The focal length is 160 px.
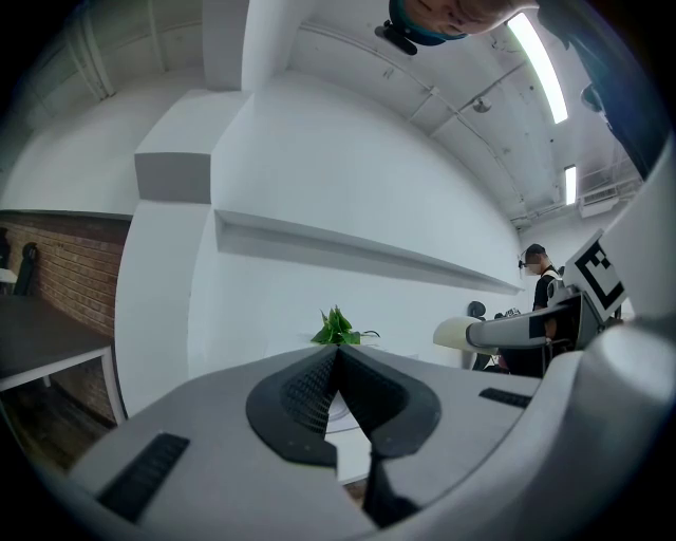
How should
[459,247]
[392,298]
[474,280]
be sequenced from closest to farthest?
[392,298]
[459,247]
[474,280]

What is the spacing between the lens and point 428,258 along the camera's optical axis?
1.02 m

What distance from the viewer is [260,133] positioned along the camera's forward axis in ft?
2.22

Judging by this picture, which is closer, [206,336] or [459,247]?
[206,336]

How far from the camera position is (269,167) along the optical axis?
671 mm

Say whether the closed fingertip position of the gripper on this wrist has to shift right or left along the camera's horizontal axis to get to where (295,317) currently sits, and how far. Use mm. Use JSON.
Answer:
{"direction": "left", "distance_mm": 223}

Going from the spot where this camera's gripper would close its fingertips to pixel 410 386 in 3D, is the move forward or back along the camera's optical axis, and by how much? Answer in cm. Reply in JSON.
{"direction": "back", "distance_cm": 5.2}

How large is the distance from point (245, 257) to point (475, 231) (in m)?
2.06

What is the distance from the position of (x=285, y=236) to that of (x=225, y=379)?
0.82 metres

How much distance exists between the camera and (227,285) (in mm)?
671

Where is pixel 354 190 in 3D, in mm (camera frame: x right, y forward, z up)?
(89, 827, 426)

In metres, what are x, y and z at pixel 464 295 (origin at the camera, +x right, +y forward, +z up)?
(1.241, 1.323, -0.273)

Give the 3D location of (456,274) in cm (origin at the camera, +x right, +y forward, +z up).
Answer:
(112.4, 131.0, -6.2)

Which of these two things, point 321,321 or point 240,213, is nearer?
point 240,213

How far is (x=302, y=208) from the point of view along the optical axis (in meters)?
0.70

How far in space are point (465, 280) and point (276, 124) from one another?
79.82 inches

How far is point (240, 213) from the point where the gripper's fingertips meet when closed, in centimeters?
72.0

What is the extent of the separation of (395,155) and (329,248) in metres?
0.94

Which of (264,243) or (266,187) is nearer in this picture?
(266,187)

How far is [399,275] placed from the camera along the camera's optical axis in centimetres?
104.3

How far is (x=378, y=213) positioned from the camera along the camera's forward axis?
860 mm

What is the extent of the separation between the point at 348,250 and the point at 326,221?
0.842 feet

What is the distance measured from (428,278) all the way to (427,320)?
1.064 ft

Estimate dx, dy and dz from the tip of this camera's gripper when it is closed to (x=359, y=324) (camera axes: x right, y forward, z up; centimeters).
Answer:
(11.4, 76.7, -27.4)

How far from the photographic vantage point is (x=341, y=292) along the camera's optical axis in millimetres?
875

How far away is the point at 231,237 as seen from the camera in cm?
71.1

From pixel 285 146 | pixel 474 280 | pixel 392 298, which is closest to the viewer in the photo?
pixel 285 146
